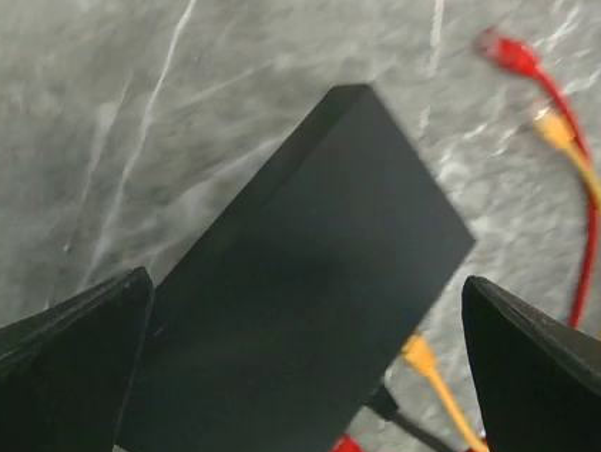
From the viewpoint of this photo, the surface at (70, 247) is 7.6 inches away.
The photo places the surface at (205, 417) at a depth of 8.0 inches.
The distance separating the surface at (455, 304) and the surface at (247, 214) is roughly 5.9 inches.
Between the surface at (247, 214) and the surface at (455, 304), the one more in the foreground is the surface at (247, 214).
